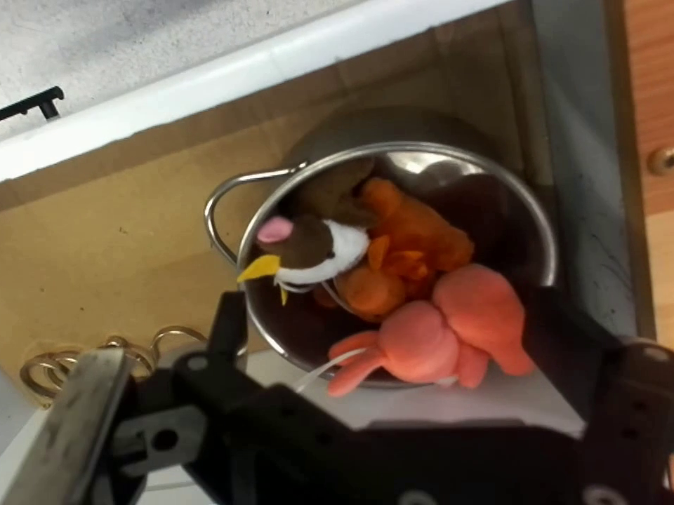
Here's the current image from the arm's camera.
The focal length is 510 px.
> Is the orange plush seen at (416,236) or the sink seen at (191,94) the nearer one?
the sink
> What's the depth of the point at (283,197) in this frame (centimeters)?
19.2 cm
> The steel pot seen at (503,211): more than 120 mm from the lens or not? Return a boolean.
true
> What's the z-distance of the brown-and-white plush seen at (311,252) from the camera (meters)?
0.197 m
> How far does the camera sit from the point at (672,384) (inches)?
4.1 in
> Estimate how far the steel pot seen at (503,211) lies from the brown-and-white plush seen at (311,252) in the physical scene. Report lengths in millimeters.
83 mm
